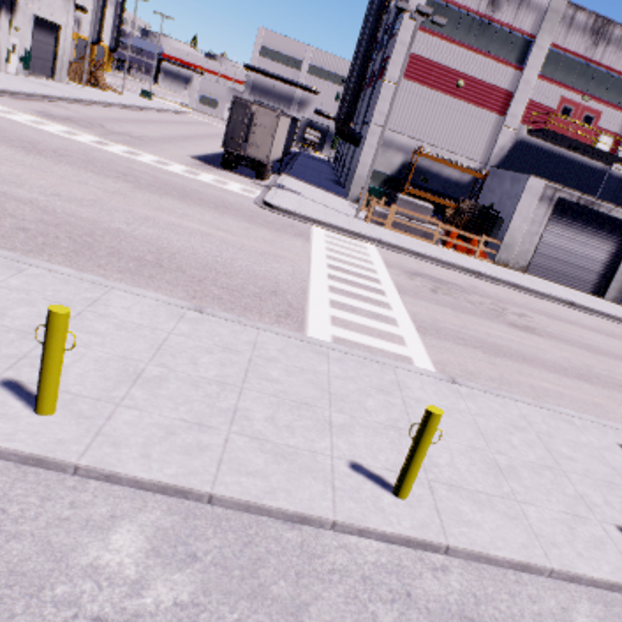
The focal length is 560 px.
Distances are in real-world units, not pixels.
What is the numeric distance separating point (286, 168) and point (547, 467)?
4267cm

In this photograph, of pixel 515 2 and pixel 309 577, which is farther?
pixel 515 2

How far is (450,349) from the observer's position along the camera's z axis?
13735 mm

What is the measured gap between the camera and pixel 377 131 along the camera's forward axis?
36162 mm

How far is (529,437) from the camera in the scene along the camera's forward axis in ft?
30.3

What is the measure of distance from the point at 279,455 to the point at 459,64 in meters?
34.3

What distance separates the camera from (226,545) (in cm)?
522

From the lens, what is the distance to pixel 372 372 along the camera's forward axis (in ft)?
32.9

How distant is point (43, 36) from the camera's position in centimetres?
5158

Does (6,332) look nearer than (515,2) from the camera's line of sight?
Yes

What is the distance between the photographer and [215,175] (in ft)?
101

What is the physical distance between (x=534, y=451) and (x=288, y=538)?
5.07m

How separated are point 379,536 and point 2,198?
1290 cm

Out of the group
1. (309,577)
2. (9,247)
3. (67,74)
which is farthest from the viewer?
(67,74)

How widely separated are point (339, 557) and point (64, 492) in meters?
2.67

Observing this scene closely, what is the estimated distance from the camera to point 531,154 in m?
36.5

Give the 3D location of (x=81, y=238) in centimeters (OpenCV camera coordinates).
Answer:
(-503, -154, 1340)

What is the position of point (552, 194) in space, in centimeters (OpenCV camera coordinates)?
(1289, -609, 2940)

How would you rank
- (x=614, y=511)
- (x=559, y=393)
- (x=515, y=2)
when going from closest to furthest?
1. (x=614, y=511)
2. (x=559, y=393)
3. (x=515, y=2)

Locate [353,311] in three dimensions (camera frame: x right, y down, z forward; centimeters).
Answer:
(114, 5, 1442)

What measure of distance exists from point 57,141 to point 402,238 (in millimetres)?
15626

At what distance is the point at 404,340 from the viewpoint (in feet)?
43.6

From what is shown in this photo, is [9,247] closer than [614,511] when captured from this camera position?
No
